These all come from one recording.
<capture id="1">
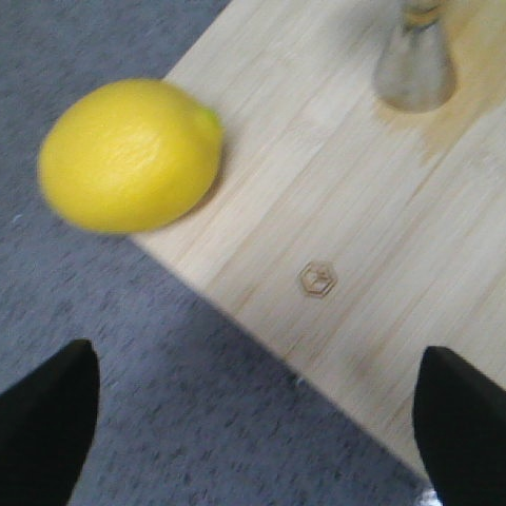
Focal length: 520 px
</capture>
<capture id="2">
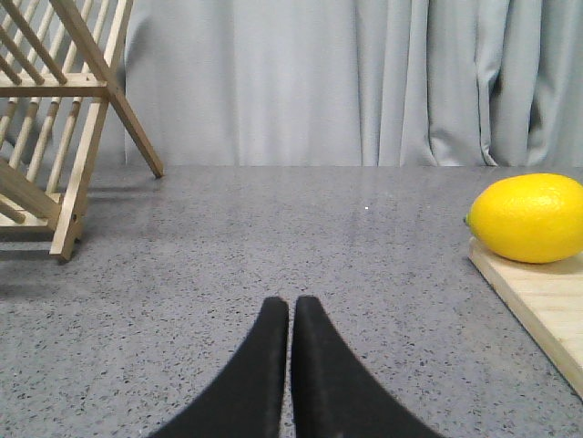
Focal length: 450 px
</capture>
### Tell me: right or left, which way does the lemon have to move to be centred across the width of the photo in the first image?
right

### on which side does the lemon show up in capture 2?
right

